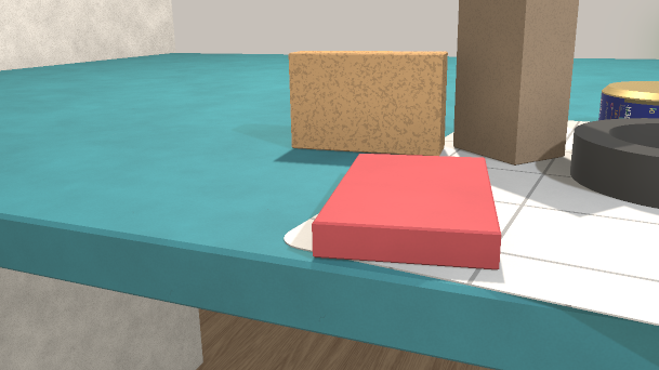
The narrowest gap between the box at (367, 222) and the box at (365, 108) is 2.1 inches.
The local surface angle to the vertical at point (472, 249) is 0°.
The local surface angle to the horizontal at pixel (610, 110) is 90°.
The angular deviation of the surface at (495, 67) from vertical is 0°.
